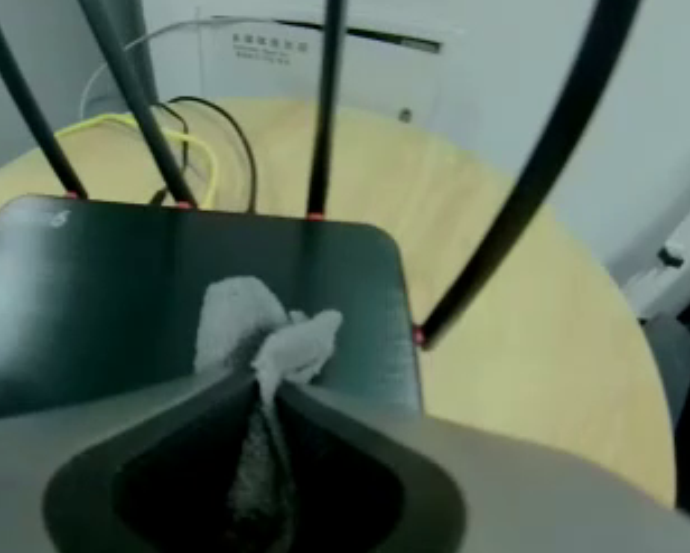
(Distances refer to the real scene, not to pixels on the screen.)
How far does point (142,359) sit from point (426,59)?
Looks like 15.2 inches.

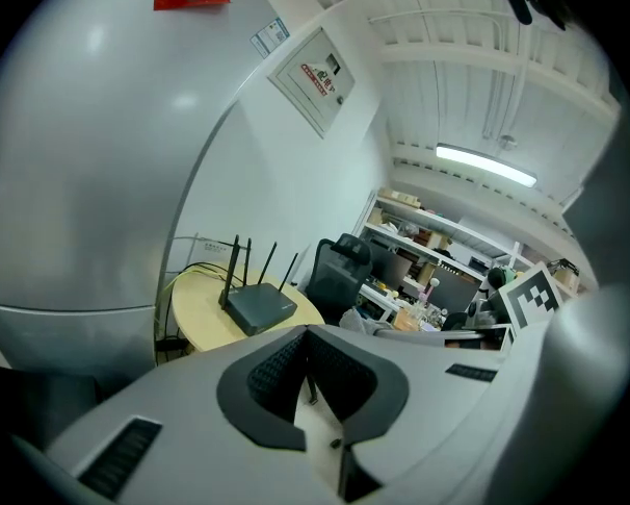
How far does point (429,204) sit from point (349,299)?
Looks like 110.9 inches.

